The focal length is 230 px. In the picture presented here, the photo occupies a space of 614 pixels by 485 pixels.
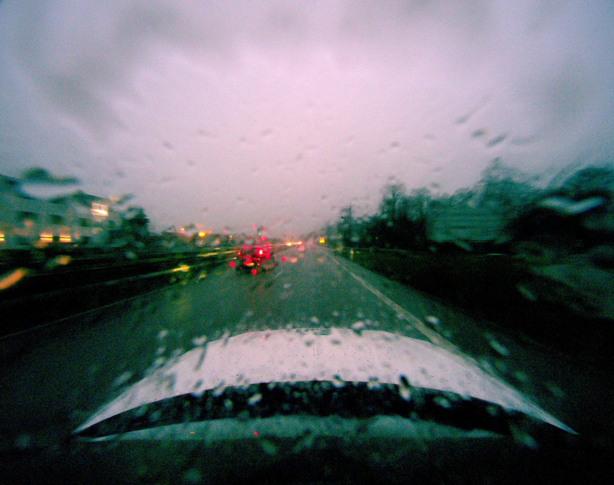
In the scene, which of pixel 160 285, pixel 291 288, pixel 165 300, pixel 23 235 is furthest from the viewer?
pixel 23 235

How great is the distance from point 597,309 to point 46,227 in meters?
49.0

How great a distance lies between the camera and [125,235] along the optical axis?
22.0m

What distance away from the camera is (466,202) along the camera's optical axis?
1152cm

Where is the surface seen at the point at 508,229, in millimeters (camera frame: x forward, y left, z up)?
(9372, -8052, 475)

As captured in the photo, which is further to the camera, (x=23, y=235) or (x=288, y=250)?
(x=288, y=250)

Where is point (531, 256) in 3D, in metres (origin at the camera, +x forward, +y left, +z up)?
(3.52, -3.38, -0.23)

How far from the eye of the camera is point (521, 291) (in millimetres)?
3510

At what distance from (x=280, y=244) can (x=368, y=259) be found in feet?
162

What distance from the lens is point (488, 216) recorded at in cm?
950

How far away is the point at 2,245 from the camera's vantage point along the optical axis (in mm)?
26870

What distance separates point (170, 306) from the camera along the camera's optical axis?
222 inches

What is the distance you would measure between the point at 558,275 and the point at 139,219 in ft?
201

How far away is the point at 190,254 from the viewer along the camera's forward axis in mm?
12002

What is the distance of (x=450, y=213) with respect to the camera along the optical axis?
9.75 meters

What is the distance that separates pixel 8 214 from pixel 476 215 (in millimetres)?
46500

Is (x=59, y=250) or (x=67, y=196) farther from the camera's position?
(x=67, y=196)

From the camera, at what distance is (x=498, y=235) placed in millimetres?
9432

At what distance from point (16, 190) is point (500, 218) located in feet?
157

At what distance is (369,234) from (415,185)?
32315mm

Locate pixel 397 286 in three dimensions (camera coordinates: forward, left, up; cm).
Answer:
(808, -303, -157)

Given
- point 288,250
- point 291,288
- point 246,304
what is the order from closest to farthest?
point 246,304 < point 291,288 < point 288,250

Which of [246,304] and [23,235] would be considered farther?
[23,235]
